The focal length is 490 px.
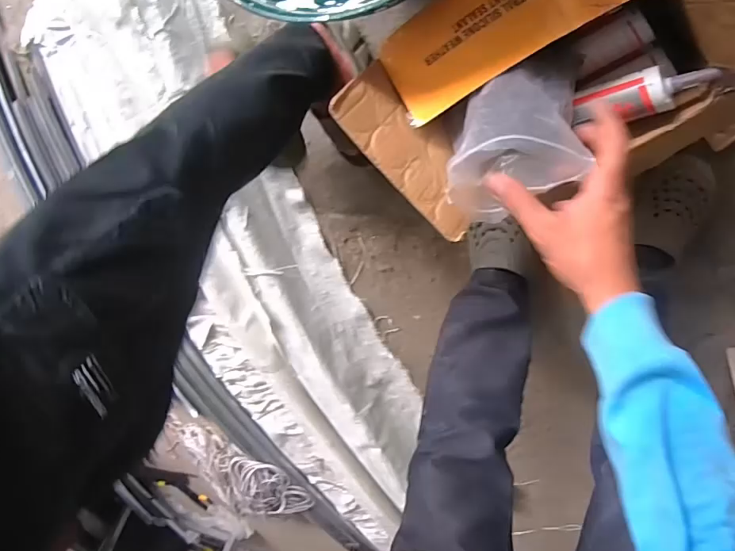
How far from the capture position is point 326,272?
1047 mm

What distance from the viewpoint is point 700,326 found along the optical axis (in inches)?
30.65

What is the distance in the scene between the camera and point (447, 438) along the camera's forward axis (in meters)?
0.556

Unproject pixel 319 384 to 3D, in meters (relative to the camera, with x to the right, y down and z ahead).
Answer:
(-0.125, 0.263, 1.185)

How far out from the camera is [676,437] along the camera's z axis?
0.909ft

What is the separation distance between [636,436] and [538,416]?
1.120 meters

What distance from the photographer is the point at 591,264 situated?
33.8cm

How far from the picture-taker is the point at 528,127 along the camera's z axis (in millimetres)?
366

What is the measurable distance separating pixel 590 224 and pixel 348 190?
1.989 feet

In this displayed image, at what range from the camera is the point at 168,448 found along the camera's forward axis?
6.779 ft

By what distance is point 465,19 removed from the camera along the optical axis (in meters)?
0.413

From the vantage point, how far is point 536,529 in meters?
1.500

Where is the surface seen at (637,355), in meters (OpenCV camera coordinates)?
(0.189, 0.057, 0.304)

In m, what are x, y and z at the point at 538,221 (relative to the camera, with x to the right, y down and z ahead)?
(0.131, -0.043, 0.359)
